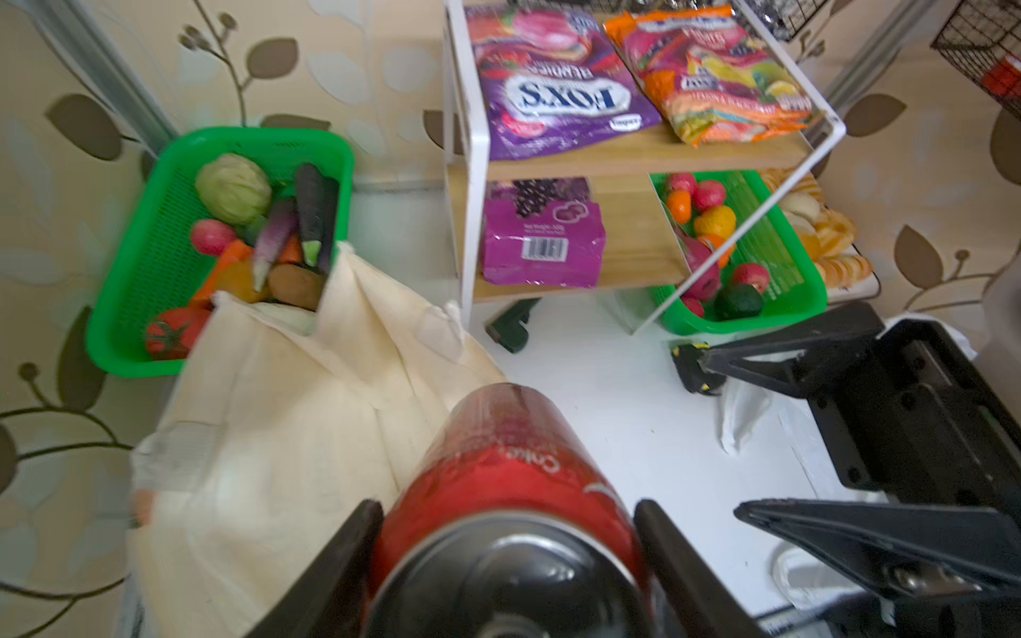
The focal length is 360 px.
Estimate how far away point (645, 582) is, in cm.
7.1
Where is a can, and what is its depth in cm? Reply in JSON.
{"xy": [508, 550], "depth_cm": 6.4}
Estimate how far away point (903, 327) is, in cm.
17.9
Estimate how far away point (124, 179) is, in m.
0.48
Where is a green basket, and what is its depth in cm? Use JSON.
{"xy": [161, 271], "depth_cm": 47.8}
